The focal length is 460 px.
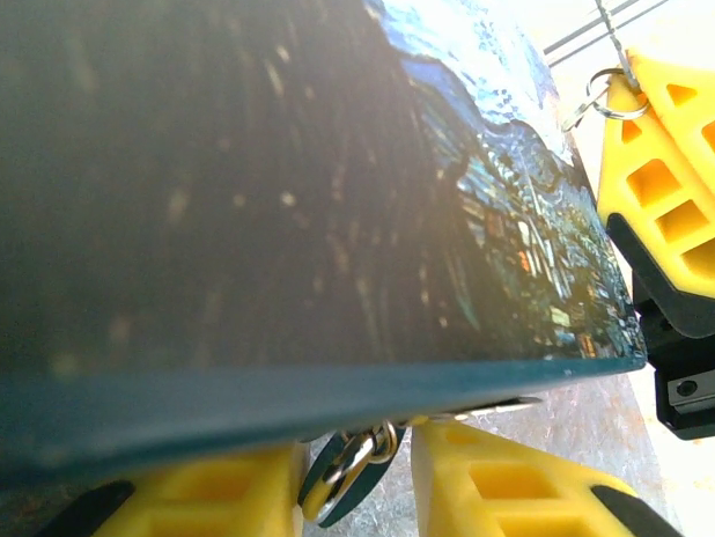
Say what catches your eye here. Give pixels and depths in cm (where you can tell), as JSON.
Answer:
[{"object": "painted box", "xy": [280, 198]}, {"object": "padlock", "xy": [338, 486], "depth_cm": 8.4}, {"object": "key", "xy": [620, 76], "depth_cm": 11.1}]

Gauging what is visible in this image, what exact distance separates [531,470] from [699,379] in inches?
4.15

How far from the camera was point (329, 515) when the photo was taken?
0.291ft

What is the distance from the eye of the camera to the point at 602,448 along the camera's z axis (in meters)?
0.320

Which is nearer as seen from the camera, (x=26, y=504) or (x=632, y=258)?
(x=26, y=504)

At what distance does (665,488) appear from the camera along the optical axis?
0.448m

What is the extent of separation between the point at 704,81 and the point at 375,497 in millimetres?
131

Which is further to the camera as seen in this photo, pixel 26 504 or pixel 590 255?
pixel 590 255

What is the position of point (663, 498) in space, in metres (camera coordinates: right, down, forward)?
(0.286, 0.215, 0.424)

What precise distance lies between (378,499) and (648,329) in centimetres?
10.9

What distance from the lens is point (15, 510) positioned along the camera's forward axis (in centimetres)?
6.8

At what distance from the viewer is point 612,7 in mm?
569

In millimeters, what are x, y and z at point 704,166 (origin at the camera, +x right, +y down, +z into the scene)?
(80, -24, 104)

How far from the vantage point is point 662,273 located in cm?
11.9

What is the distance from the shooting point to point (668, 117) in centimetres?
10.5

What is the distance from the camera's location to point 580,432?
0.967 ft

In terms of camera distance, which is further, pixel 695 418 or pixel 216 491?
pixel 695 418

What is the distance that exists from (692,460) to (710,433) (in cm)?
45.3
